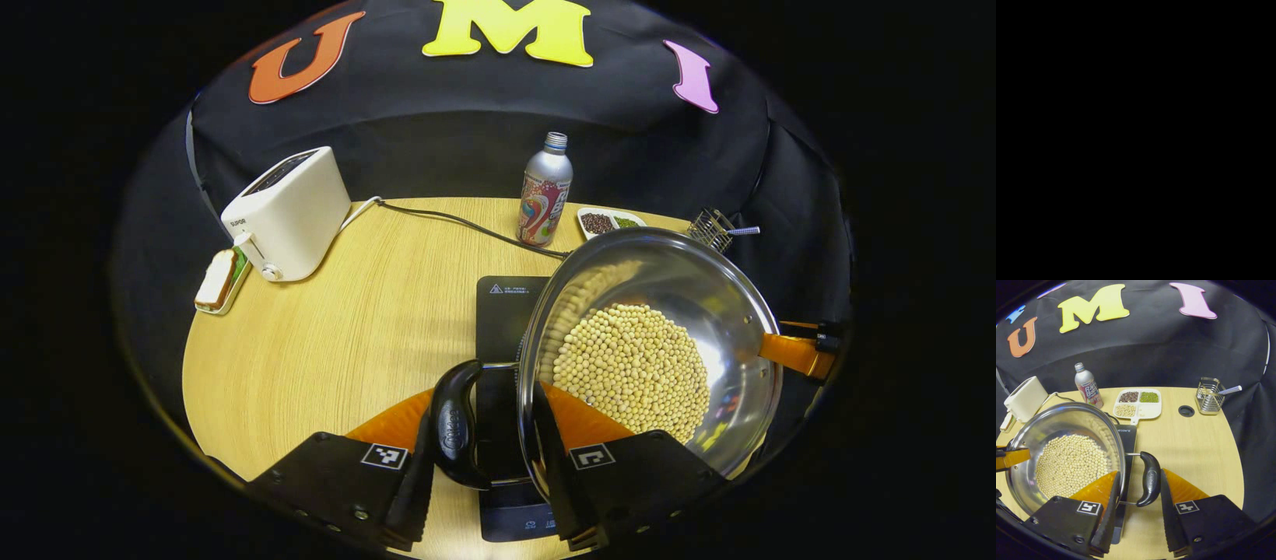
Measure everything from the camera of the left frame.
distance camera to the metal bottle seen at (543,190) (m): 0.27
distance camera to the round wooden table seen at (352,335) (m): 0.25
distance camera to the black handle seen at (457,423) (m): 0.09
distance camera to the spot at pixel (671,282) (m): 0.18
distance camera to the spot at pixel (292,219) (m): 0.22
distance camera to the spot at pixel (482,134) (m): 0.41
